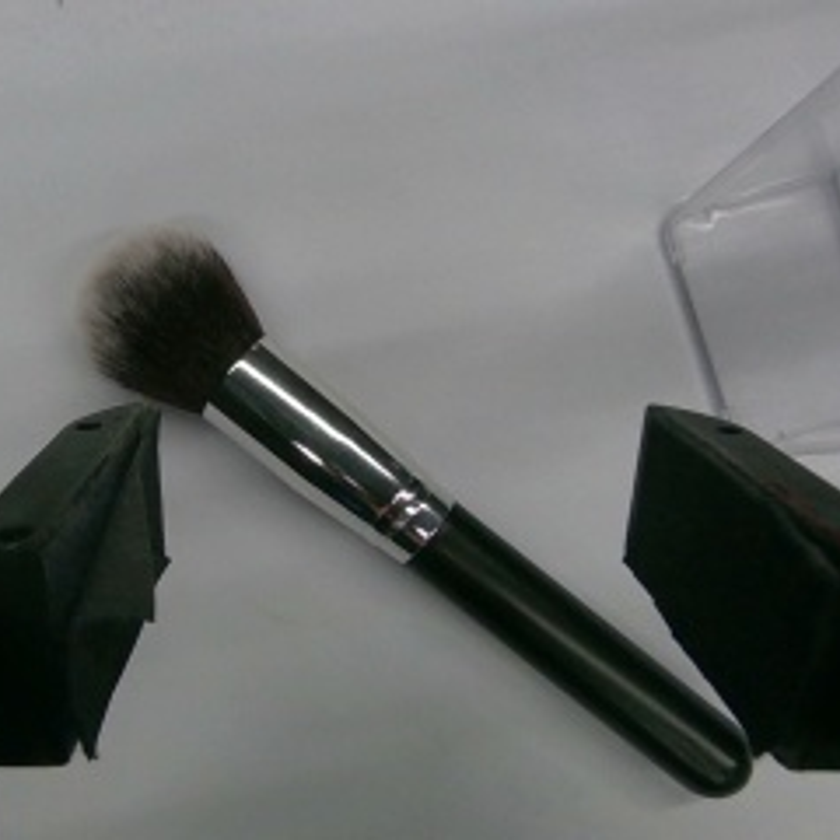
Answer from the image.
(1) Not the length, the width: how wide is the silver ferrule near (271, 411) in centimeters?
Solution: 1.9 cm
